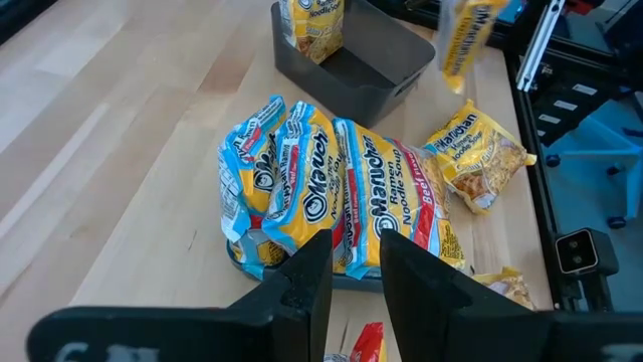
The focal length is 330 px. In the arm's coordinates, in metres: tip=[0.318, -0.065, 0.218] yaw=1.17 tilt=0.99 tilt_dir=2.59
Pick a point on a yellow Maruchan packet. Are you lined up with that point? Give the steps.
Yellow Maruchan packet: pixel (480, 154)
Where the gripper would land if it went straight down: (279, 350)
Offset right in the picture ≈ 0.229 m
Offset up in the picture ≈ 0.224 m
Picture right, in the arm's axes = (cos(yaw), sin(yaw)) = (cos(1.17), sin(1.17)) = (0.390, 0.921)
Picture up, in the arm's axes = (-sin(yaw), cos(yaw)) = (-0.921, 0.390)
Move = offset right * picture right + offset up * picture up = 0.229 * (0.390, 0.921) + 0.224 * (-0.921, 0.390) = (-0.117, 0.298) m
New position = tip + move = (0.318, -0.065) + (-0.117, 0.298) = (0.201, 0.233) m
Distance to move = sqrt((-0.117)^2 + 0.298^2) = 0.320 m
Lined up (within 0.02 m)? 0.320 >= 0.02, so no
